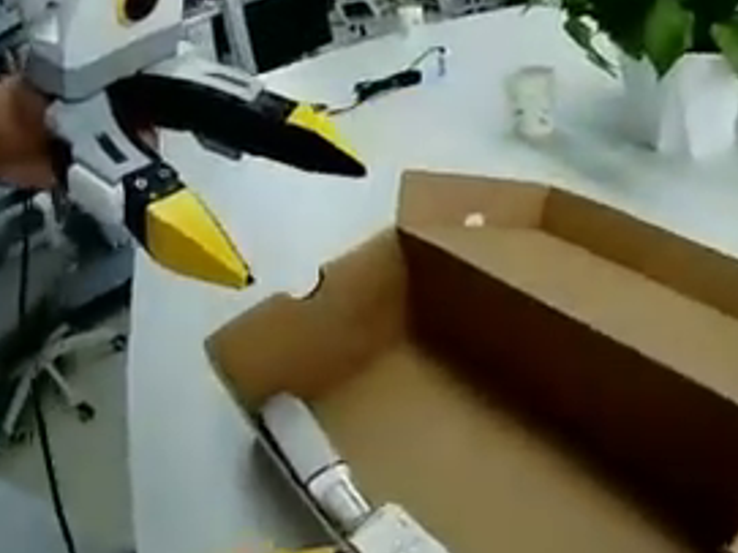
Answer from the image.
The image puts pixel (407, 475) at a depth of 32.4 centimeters.
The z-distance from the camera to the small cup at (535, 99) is 67.0 centimeters.
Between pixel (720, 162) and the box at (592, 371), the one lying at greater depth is pixel (720, 162).
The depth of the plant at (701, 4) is 44.8 centimeters.
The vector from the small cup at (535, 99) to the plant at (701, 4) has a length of 25.3 centimeters.
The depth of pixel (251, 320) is 35.4 centimeters.
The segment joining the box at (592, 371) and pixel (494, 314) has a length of 7.6 centimeters.
